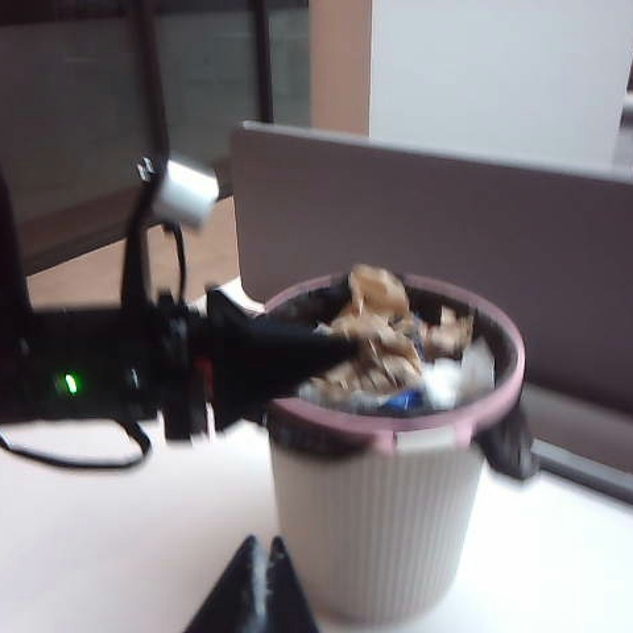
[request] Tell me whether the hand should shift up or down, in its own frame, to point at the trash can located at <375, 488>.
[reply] It's down.
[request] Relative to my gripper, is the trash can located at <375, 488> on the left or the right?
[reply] My answer: right.
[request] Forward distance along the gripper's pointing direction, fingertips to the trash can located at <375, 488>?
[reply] That'd be 27.0 centimeters.
